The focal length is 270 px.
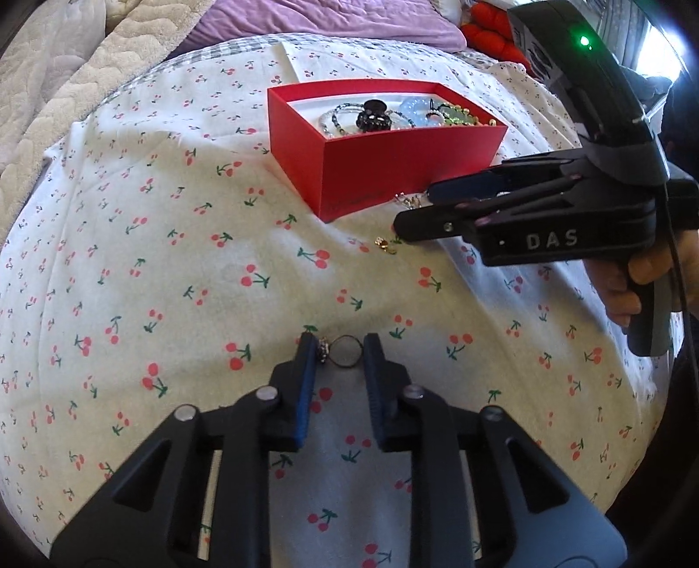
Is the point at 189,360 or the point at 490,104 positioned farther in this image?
the point at 490,104

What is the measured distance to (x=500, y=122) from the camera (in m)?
0.176

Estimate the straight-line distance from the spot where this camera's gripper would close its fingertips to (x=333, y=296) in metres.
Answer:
0.025

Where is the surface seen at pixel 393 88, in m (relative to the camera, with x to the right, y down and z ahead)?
(0.050, -0.169, 0.196)

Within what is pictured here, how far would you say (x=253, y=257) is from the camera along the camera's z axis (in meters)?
0.140

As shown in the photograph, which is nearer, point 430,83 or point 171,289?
point 171,289

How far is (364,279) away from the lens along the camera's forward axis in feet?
0.465

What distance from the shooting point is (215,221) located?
0.149 meters

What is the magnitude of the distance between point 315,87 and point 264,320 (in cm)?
17.1

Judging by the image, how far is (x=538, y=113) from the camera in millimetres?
326

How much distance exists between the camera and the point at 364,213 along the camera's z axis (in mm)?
167

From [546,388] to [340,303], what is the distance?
0.132 meters

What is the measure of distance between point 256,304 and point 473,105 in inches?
9.77

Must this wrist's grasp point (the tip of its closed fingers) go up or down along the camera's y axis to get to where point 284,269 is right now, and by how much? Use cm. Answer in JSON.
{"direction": "up", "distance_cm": 3.8}

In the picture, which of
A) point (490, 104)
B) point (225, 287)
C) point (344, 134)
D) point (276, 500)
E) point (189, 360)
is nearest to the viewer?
point (276, 500)

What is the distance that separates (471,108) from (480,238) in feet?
0.623

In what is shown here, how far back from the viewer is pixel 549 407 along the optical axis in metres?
0.104

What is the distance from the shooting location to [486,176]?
152 millimetres

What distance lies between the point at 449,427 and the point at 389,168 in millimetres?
139

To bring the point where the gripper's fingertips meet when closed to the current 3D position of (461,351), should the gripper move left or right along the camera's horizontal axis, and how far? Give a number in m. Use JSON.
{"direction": "right", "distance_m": 0.064}

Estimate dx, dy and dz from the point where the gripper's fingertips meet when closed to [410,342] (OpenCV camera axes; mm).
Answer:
(36, -2, -5)

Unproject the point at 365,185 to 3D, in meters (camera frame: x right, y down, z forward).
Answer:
(0.016, -0.054, 0.153)

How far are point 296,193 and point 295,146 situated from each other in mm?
31

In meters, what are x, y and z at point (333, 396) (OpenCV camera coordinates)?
(-0.002, 0.052, 0.108)

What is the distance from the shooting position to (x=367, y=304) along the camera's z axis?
5.28 inches

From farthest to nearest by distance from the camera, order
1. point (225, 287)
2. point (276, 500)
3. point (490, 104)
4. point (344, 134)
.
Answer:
point (490, 104) > point (344, 134) > point (225, 287) > point (276, 500)

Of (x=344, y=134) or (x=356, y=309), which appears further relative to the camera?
(x=344, y=134)
